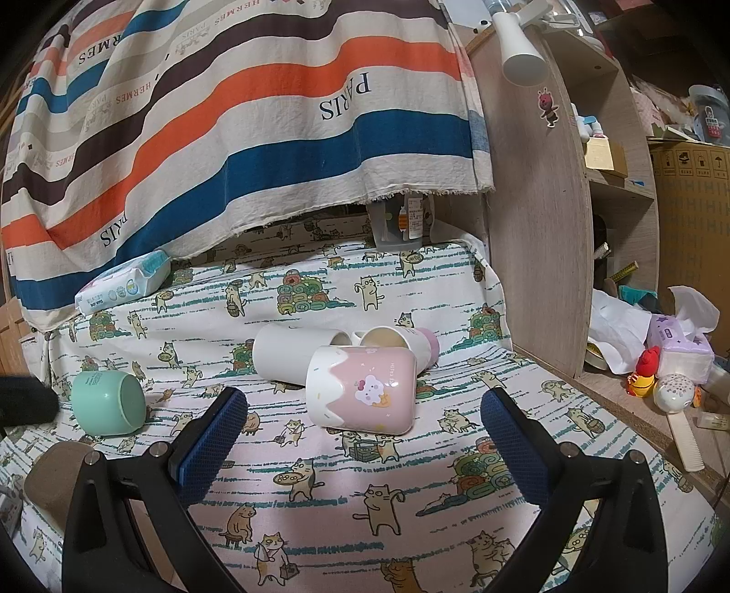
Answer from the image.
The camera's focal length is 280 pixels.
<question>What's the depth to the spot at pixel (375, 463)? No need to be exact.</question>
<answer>around 22 cm</answer>
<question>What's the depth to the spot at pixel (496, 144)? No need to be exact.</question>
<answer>around 33 cm</answer>
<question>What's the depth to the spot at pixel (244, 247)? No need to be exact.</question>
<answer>around 51 cm</answer>
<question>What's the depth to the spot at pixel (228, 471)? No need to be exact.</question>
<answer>around 21 cm</answer>
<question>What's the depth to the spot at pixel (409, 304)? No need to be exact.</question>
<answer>around 43 cm</answer>
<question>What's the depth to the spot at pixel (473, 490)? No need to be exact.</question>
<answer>around 17 cm</answer>
